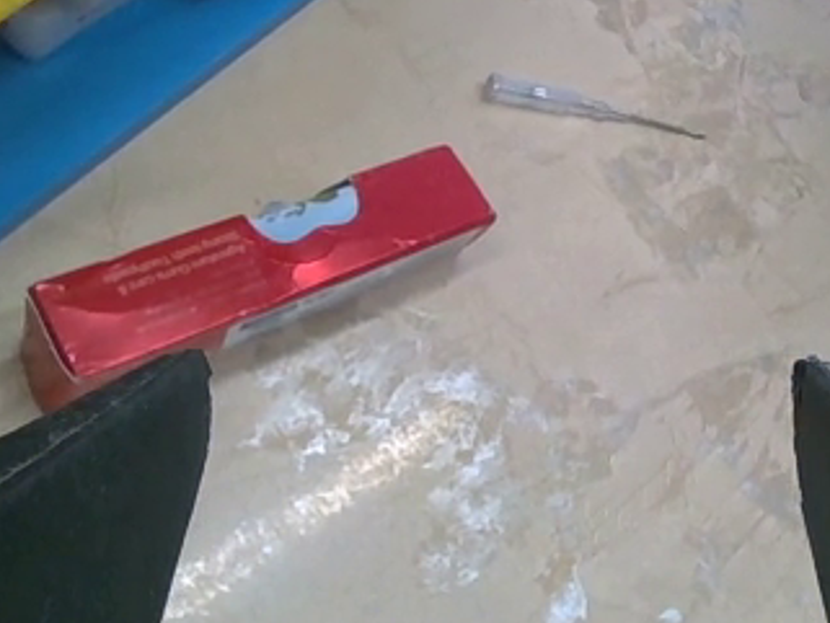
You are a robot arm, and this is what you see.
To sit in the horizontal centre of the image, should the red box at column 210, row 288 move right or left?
right
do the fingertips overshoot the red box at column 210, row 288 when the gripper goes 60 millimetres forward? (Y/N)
N
